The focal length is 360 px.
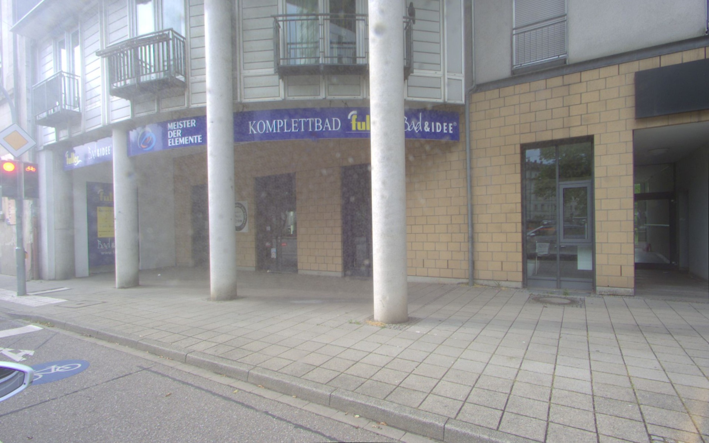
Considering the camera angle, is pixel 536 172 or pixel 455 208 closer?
pixel 455 208

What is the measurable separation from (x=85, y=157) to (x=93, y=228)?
8.83 ft

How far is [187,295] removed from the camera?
7.61 metres

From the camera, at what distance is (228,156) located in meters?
7.16

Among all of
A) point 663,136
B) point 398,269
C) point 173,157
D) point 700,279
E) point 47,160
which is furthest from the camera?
point 173,157

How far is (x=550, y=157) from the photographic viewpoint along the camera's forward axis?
9111 millimetres

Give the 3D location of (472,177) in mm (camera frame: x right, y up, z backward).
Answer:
(2643, 1089, -8145)

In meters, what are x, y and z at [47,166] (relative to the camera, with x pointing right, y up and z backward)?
(-9.23, 1.78, -10.89)

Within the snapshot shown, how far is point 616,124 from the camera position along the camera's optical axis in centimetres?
677

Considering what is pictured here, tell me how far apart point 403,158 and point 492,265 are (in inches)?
159

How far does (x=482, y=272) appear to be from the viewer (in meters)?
8.07

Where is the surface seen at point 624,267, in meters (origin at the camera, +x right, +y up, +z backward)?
(5.02, -0.70, -6.75)

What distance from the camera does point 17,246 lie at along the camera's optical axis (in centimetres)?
1169

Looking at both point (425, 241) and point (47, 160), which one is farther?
point (47, 160)

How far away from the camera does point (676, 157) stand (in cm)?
955

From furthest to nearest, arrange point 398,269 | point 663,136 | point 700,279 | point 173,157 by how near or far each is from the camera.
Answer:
point 173,157, point 700,279, point 663,136, point 398,269

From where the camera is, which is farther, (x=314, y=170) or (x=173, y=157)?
(x=173, y=157)

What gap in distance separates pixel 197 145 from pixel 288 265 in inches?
250

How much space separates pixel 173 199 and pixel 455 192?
11029 mm

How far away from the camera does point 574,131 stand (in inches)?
280

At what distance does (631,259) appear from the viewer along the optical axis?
6700mm

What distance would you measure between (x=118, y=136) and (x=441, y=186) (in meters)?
8.03

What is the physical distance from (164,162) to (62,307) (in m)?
8.33
